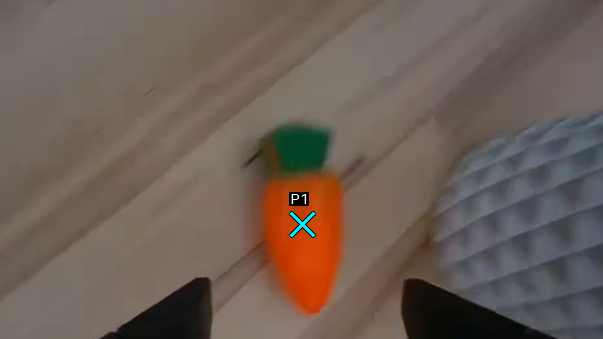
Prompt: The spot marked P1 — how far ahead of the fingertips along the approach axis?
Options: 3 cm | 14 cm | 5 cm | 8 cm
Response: 8 cm

